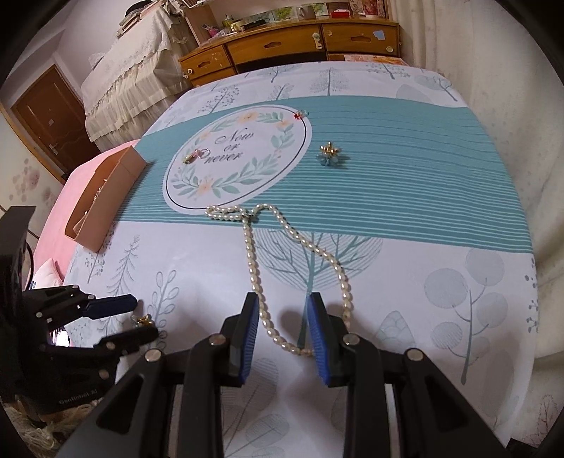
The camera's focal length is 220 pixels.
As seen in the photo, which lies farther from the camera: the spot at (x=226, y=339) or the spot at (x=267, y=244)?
The spot at (x=267, y=244)
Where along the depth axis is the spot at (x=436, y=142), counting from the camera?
Approximately 17.4 cm
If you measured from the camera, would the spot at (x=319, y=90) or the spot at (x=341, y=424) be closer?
The spot at (x=341, y=424)
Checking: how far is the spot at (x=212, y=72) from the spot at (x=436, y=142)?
Approximately 127.0 cm
